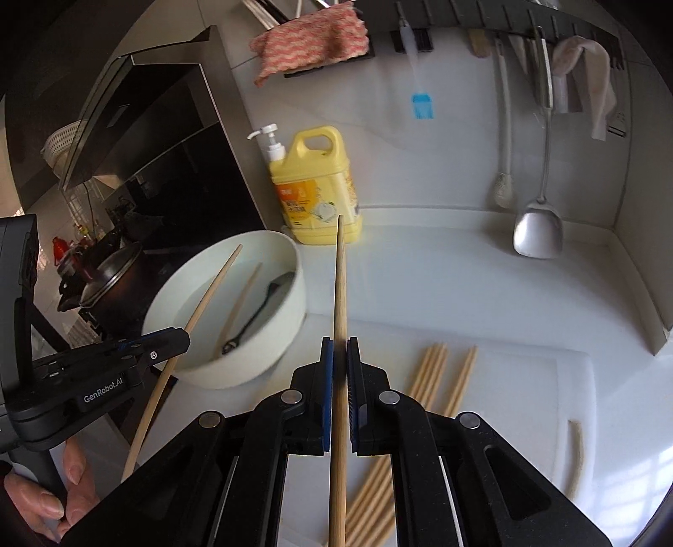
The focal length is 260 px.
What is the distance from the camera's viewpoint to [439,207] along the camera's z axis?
1.438ft

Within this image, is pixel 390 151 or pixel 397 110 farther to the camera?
pixel 390 151

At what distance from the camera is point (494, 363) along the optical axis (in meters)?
0.238

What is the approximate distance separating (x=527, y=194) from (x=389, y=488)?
1.550 feet

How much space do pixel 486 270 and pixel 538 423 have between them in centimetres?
24.1

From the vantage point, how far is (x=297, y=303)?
326mm

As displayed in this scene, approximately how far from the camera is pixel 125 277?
351 millimetres

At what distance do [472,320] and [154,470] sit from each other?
335 mm

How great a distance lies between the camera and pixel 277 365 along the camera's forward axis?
31.8cm

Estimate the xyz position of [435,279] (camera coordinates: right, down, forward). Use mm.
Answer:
(143, -12, 363)

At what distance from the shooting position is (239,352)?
10.12 inches

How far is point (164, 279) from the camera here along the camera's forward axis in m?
0.484

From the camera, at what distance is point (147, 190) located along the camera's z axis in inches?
22.24

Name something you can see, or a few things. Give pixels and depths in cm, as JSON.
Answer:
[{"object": "brush", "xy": [503, 189], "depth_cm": 35.0}, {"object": "metal spatula", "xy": [539, 227], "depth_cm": 30.6}, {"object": "white cutting board", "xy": [526, 379], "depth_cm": 21.2}]

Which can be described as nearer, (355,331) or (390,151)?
(355,331)

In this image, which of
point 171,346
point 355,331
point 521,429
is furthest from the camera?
point 355,331

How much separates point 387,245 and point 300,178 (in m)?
0.190

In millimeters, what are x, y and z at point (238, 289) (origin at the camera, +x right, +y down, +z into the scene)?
(-169, 4, 423)
